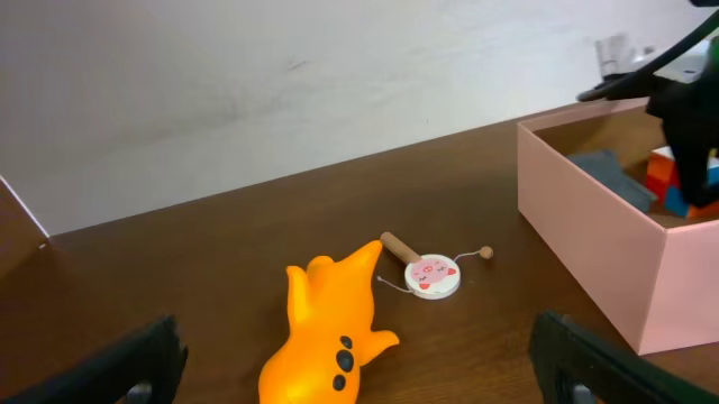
1. The multicoloured two-by-two puzzle cube located at (663, 175): how far in front of the fingers, along the direction the hand points?
24.6 centimetres
2. How far is it, along the gripper's heading, from the fingertips to the yellow toy located at (310, 372)?
7.9 centimetres
3. What two moves in the plane at right angles to the fingers would put the TCP in line with the yellow toy located at (310, 372)?
2.9 centimetres to the left, 11.3 centimetres down
